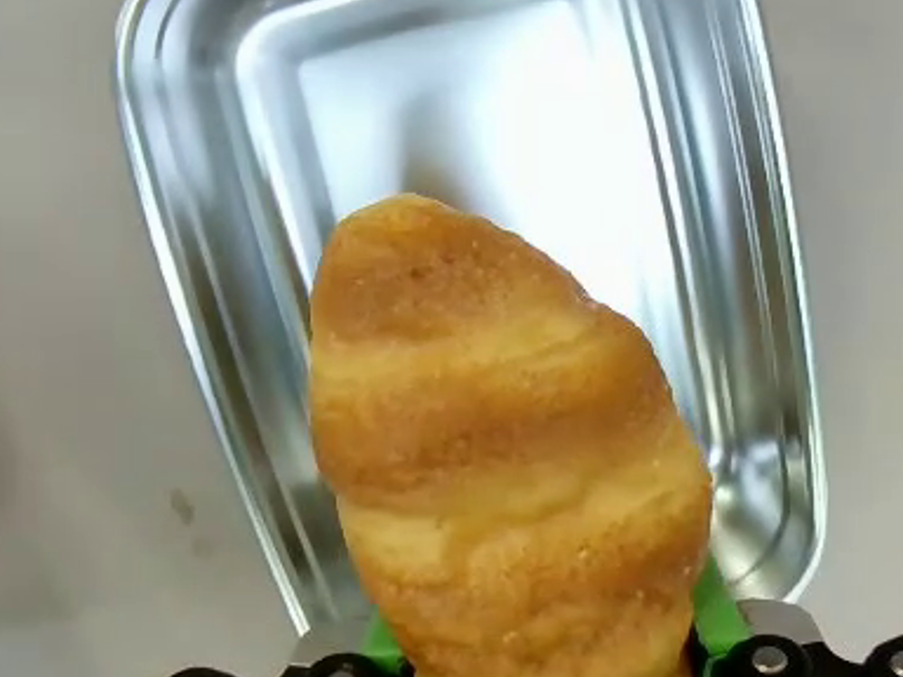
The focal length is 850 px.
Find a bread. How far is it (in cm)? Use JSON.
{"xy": [516, 468], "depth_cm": 10.1}
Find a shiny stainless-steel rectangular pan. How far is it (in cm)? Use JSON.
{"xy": [542, 62], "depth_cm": 20.7}
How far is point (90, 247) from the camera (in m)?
0.214
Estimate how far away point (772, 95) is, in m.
0.162
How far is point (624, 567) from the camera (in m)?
0.102
